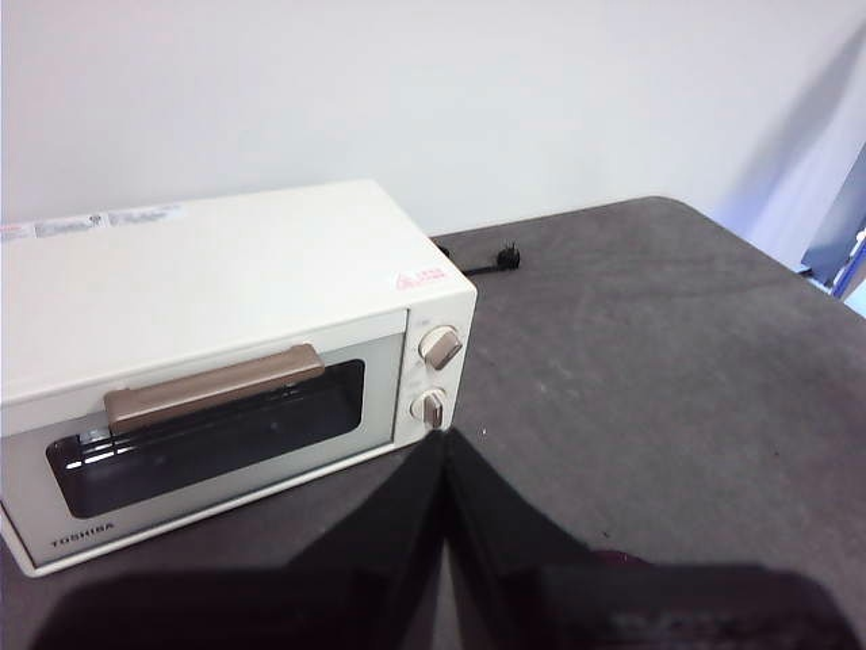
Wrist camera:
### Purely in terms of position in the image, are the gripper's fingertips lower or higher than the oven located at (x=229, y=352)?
lower

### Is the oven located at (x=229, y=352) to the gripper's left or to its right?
left

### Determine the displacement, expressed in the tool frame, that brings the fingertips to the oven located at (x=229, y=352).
left by 0.144 m, down by 0.090 m, forward by 0.274 m

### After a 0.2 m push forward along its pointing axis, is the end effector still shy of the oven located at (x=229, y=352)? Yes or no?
yes

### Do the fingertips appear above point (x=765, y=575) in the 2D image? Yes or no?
yes

